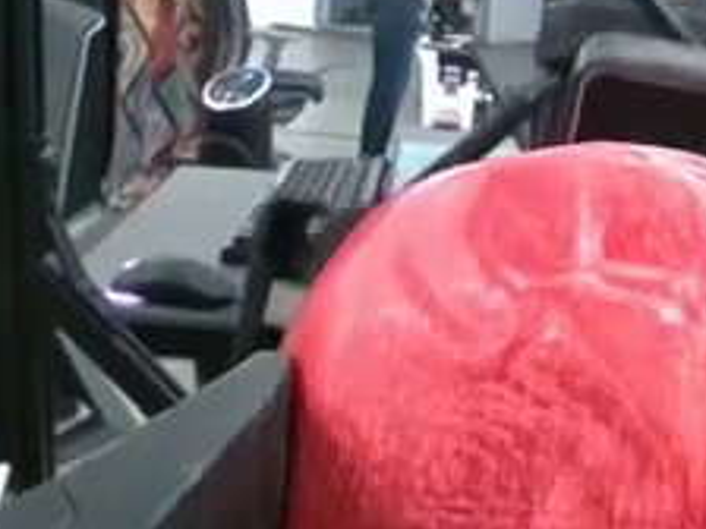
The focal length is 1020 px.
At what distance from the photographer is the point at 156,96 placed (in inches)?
162.68

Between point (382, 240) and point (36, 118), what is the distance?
1.659 feet

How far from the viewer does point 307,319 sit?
0.360 feet

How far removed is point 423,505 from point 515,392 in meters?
0.013

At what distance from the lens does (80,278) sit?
0.608 metres

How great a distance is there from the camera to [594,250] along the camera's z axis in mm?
97

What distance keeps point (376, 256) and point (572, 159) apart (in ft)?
0.075

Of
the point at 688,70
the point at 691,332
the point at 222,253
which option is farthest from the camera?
the point at 222,253

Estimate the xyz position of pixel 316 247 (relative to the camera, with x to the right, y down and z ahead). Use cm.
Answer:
(-0.8, -0.5, 26.5)

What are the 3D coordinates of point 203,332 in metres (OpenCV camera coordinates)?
(-0.140, 0.064, 1.021)

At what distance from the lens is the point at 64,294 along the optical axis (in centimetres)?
60.2

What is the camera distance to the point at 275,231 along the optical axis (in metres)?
0.262

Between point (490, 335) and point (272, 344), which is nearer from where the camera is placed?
point (490, 335)

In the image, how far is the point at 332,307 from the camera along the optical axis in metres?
0.106

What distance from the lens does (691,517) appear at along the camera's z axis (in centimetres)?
8.5

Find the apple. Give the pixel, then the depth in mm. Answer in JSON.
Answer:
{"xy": [613, 480], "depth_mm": 87}

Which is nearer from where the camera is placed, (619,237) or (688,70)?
(619,237)
